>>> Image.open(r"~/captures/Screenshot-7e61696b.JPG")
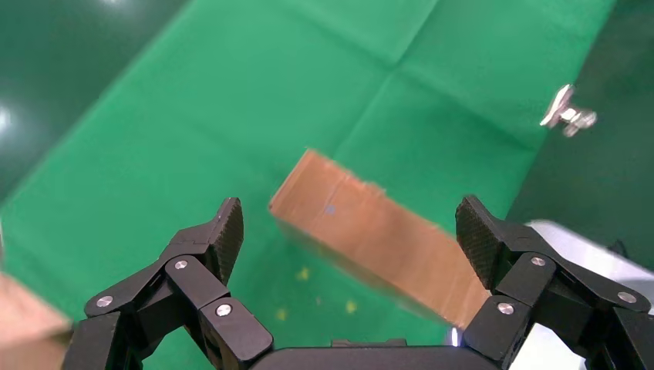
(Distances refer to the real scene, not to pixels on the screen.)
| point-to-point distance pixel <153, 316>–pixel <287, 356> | 5.1 cm |
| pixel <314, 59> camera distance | 50.0 cm |
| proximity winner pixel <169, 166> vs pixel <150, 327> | pixel <150, 327> |
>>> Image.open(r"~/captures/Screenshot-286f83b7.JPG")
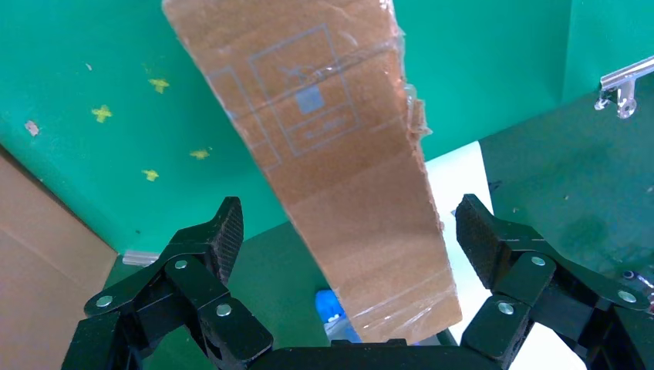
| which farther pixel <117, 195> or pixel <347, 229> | pixel <117, 195> |
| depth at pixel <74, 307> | 28.4 cm |
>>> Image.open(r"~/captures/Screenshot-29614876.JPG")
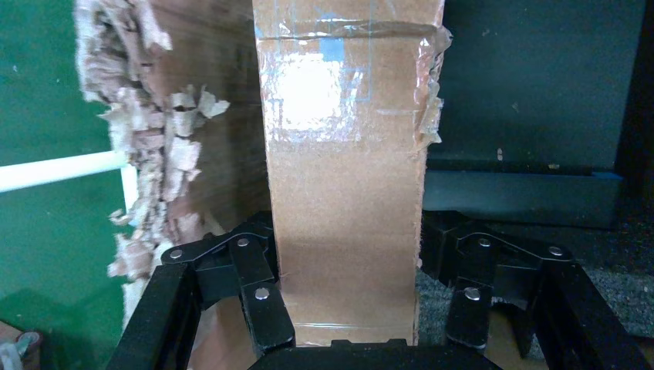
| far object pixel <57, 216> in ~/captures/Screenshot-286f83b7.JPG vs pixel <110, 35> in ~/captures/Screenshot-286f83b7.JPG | pixel <57, 216> in ~/captures/Screenshot-286f83b7.JPG |
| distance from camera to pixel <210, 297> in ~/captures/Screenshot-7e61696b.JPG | 9.1 cm |
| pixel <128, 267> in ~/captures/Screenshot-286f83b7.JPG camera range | 35.5 cm |
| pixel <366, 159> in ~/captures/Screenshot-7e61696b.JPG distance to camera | 48.3 cm |
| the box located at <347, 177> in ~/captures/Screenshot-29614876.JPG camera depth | 11.7 cm |
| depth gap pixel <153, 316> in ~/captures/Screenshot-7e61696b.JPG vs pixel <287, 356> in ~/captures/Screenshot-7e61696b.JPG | 2.8 cm |
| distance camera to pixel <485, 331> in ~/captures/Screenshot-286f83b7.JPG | 7.8 cm |
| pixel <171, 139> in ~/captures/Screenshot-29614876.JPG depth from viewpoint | 12.5 cm |
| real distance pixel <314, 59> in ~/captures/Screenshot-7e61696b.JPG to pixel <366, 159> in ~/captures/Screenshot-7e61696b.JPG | 17.0 cm |
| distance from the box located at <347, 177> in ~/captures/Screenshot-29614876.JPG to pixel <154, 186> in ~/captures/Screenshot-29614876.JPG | 6.9 cm |
